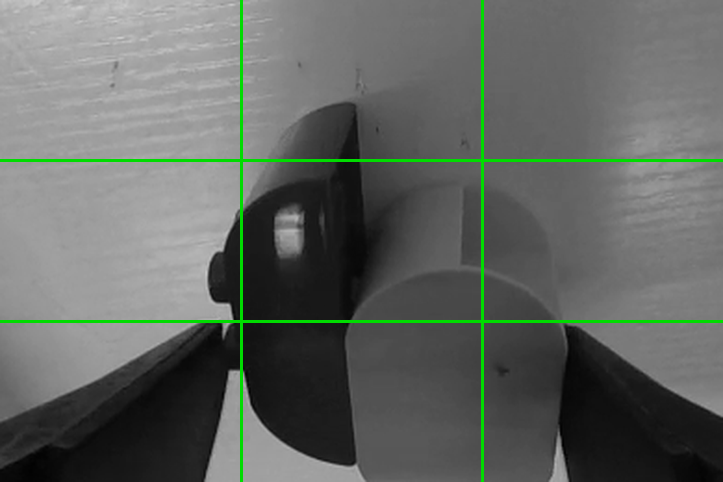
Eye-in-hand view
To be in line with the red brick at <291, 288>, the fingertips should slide 14 mm left.
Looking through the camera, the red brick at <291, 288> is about 121 mm away.
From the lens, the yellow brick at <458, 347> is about 122 mm away.
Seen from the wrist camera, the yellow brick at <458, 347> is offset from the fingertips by 13 mm right.
